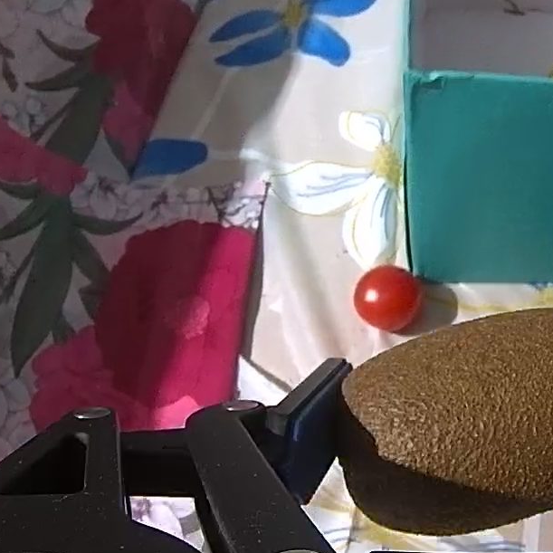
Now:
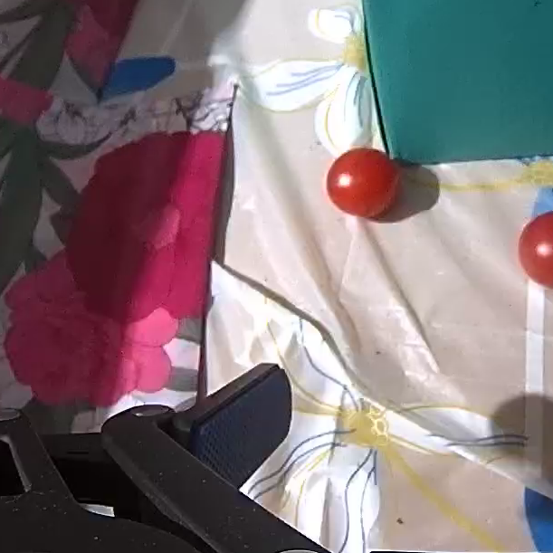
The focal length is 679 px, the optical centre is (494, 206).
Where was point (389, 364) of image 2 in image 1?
hidden
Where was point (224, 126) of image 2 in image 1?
[254, 223]
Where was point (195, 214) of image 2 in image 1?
[224, 309]
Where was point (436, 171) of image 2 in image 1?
[456, 290]
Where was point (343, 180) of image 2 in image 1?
[370, 295]
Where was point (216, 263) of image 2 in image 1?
[243, 360]
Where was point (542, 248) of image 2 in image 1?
hidden
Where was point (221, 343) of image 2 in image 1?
hidden
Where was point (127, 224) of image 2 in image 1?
[156, 309]
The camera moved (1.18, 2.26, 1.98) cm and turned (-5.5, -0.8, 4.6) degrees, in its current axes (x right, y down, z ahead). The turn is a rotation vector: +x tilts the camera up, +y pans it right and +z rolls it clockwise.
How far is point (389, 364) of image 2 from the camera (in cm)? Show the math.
Same point in image 1: hidden, so can't triangulate
Depth ≈ 21.7 cm
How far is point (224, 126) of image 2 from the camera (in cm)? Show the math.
Same point in image 1: (254, 223)
Lens distortion: too large to triangulate
Depth ≈ 27.1 cm
